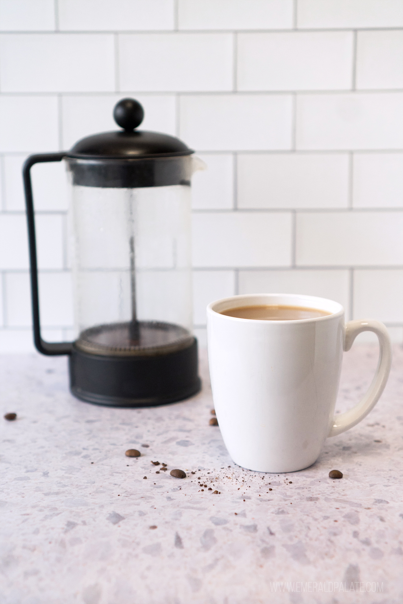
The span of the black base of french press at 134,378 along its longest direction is 98 millimeters.
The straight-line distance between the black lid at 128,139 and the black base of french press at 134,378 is 179 millimeters.
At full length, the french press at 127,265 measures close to 242 millimeters.
